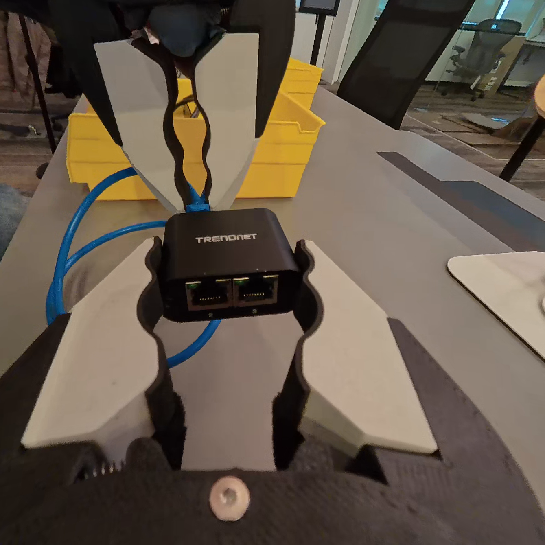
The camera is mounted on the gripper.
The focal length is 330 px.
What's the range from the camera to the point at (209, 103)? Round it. 14 centimeters or so.
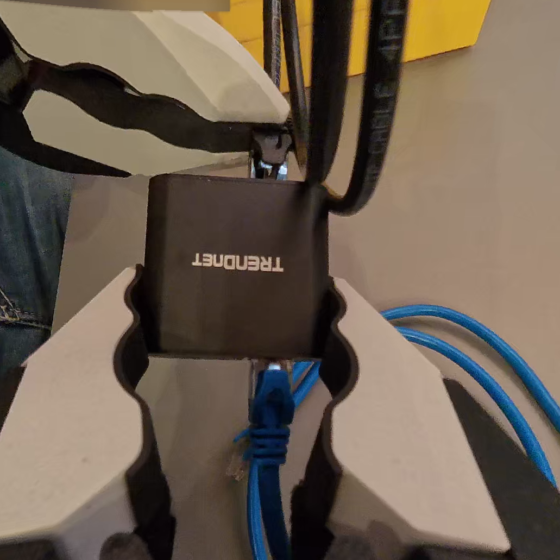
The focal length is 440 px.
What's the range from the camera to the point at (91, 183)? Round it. 35 centimeters or so.
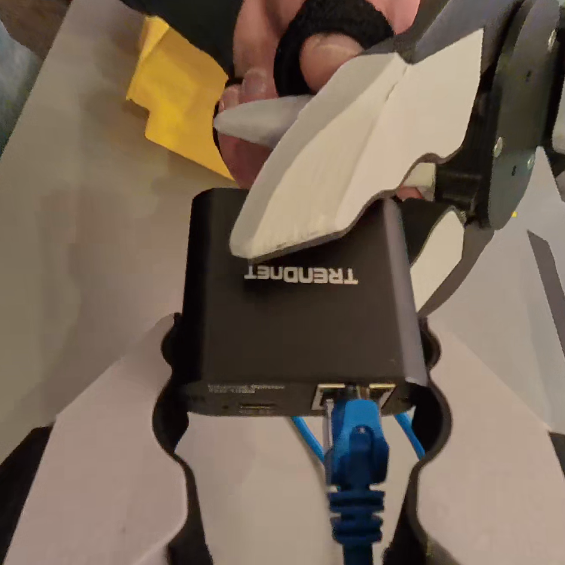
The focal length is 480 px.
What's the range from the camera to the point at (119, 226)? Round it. 32 centimeters or so.
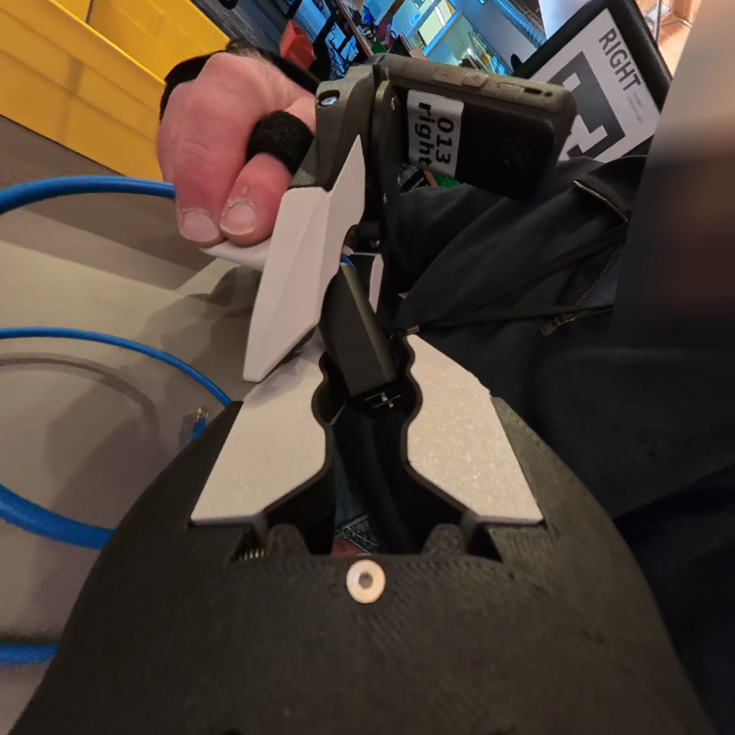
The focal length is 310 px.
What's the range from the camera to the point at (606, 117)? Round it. 52 centimeters or so.
